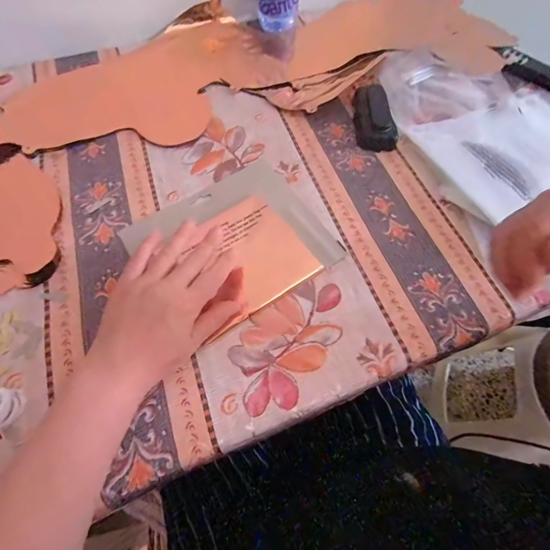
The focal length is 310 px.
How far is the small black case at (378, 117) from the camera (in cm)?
41.6
